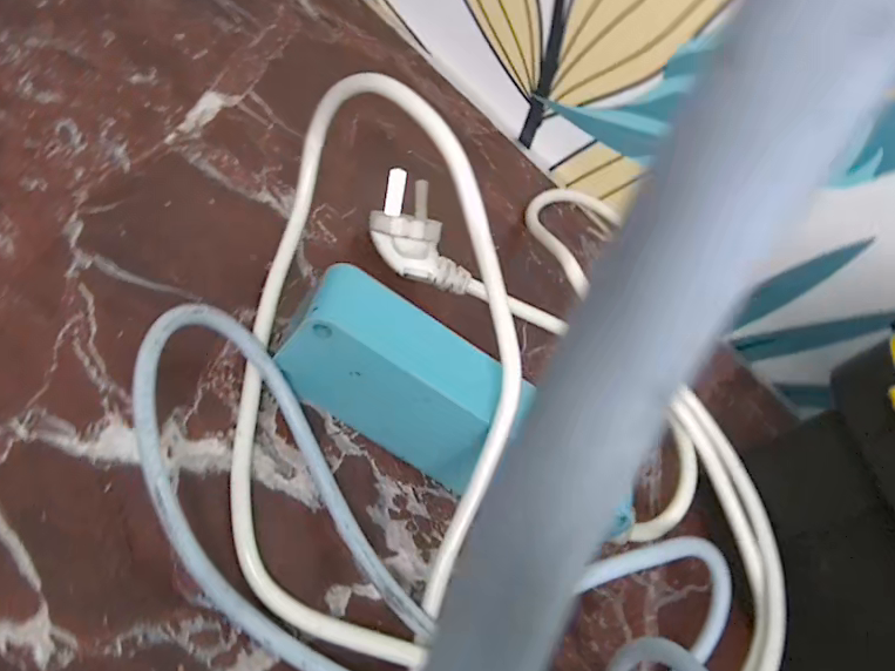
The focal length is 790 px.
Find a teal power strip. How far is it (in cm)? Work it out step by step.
Position in the image: (375, 363)
Edges: (299, 316), (488, 429)
Span in pixels = √((488 - 299)² + (429 - 316)²) = 220 px
Real span ≈ 8.5 cm
Distance from the camera = focal length · real span / span in pixels = 790 · 8.5 / 220 = 30.5 cm
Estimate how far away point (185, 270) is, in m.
0.338
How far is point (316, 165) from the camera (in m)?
0.377
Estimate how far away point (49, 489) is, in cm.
26.8
